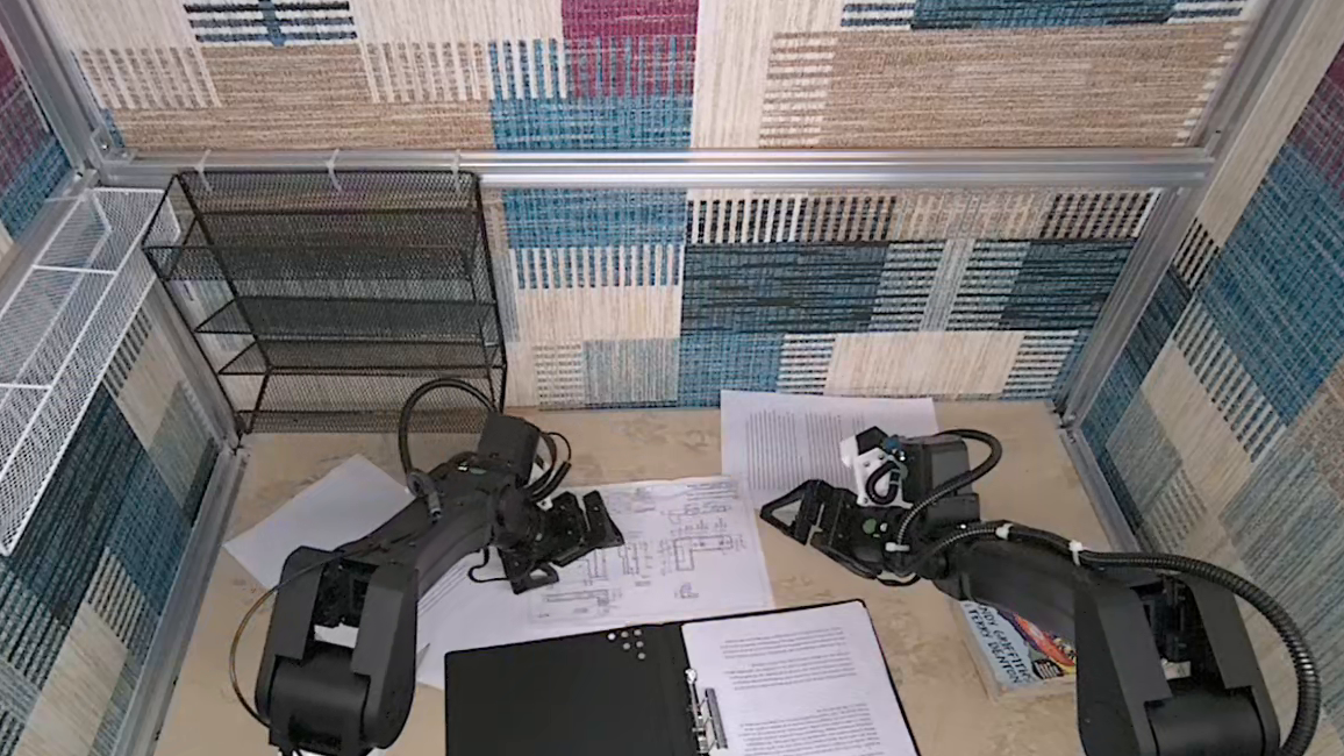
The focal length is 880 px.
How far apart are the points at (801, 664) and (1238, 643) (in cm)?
48.2
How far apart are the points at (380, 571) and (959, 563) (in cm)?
47.4
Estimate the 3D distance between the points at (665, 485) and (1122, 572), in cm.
62.0
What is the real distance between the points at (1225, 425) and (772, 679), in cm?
57.1
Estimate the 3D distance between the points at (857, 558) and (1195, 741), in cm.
41.4
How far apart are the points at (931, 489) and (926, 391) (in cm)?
50.2
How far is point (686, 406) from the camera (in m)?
1.264
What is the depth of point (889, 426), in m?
1.218
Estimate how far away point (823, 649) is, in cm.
99.0
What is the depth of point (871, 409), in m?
1.246
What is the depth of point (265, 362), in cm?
116.7
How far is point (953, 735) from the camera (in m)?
0.933
